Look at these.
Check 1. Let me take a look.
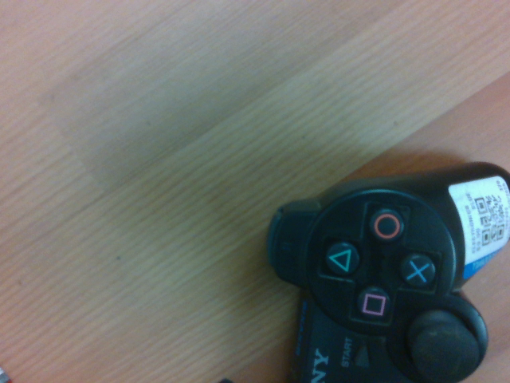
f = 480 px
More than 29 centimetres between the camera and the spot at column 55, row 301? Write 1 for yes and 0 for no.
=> 0
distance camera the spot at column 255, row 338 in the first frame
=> 22.0 centimetres
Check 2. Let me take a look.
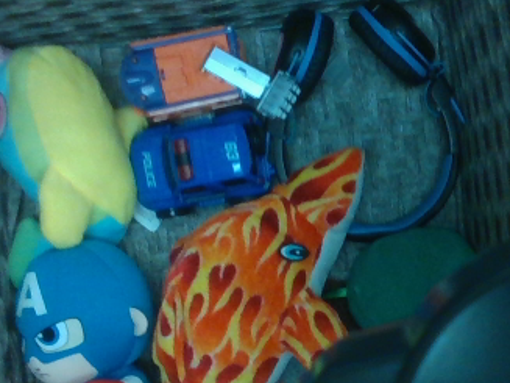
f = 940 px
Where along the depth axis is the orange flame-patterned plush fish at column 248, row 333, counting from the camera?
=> 62.1 centimetres
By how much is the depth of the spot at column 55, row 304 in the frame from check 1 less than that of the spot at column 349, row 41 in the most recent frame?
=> 47.3 centimetres
